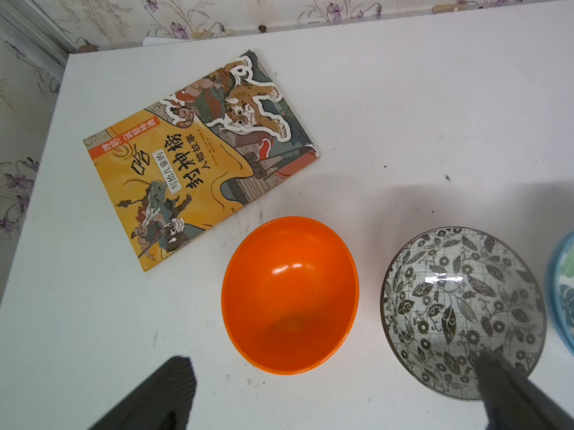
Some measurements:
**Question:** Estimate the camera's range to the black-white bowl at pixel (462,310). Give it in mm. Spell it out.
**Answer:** two hundred fifty-two millimetres

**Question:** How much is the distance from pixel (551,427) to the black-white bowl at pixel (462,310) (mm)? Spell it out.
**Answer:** two hundred twenty-one millimetres

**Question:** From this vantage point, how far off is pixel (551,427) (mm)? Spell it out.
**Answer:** fifty-nine millimetres

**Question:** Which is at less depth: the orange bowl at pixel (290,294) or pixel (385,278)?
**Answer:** pixel (385,278)

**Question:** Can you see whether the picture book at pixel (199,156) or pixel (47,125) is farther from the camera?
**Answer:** pixel (47,125)

